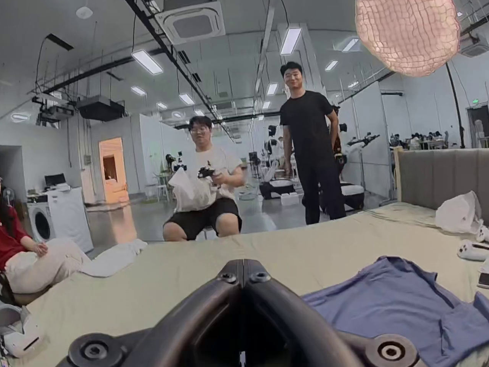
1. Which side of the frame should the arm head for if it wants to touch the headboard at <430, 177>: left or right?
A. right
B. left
A. right
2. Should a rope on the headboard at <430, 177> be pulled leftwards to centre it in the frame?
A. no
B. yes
B. yes
